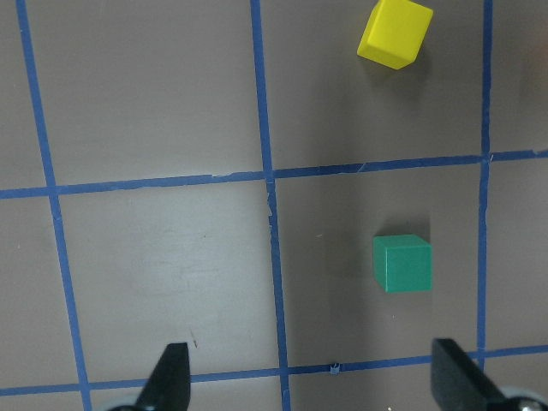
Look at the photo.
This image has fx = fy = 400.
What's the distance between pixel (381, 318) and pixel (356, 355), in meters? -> 0.055 meters
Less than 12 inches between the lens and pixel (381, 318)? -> No
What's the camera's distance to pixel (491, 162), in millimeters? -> 446 millimeters
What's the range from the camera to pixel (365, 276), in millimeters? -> 465 millimeters
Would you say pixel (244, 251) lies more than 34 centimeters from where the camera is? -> Yes
